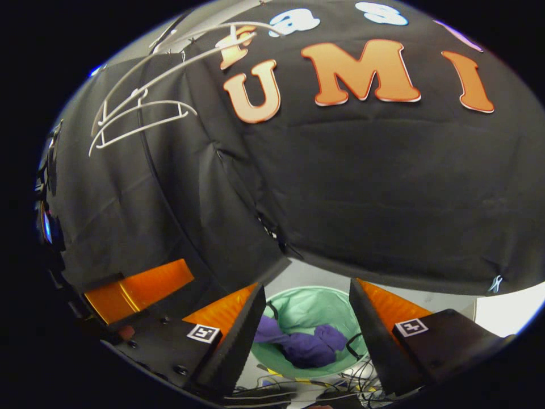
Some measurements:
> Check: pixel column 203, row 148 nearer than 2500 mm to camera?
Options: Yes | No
Yes
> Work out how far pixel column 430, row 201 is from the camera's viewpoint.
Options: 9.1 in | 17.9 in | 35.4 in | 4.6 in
17.9 in
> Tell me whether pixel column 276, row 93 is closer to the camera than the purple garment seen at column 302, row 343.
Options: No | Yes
No
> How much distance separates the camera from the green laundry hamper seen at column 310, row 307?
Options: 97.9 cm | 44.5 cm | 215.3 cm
44.5 cm
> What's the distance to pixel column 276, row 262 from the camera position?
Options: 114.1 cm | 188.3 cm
114.1 cm
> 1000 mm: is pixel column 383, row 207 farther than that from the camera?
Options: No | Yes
No
